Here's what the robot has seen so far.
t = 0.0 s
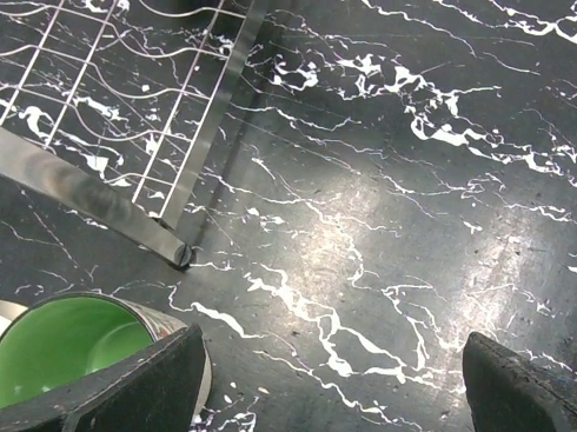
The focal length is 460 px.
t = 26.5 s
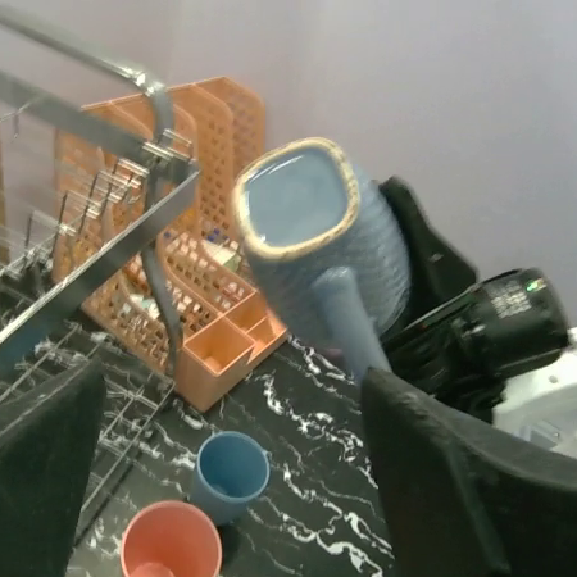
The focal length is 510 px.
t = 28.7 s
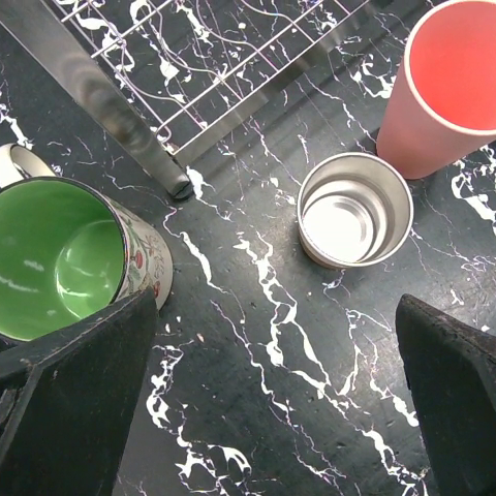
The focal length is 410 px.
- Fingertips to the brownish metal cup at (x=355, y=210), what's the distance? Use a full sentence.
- The distance from the fingertips to the brownish metal cup at (x=355, y=210) is 22.1 cm.
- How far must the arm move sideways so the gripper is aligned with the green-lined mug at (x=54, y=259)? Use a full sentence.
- Measured left/right from the fingertips, the green-lined mug at (x=54, y=259) sits 18.0 cm left.
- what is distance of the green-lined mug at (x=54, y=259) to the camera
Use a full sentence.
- The camera is separated from the green-lined mug at (x=54, y=259) by 32.5 cm.
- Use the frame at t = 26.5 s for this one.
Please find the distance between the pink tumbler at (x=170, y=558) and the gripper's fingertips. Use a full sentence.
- Measured at the fingertips, my distance to the pink tumbler at (x=170, y=558) is 42.1 cm.
